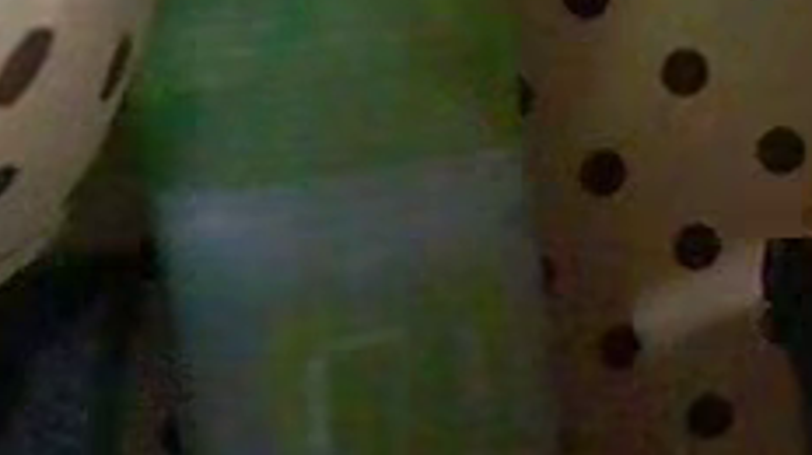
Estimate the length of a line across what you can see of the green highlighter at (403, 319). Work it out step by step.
Real span ≈ 2.4 cm
Endpoints: (183, 344), (542, 304)
Span in the image = √((542 − 183)² + (344 − 304)²) = 361 px
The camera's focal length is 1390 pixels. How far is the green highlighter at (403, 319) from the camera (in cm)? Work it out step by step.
Depth = focal length × real span ÷ span in the image = 1390 × 2.4 ÷ 361 = 9.2 cm
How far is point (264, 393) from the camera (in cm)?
9.1
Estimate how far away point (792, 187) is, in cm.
10.6
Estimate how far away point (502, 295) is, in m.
0.094
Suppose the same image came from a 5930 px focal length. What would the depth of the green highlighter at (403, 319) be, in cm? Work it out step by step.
Depth = focal length × real span ÷ span in the image = 5930 × 2.4 ÷ 361 = 39.4 cm
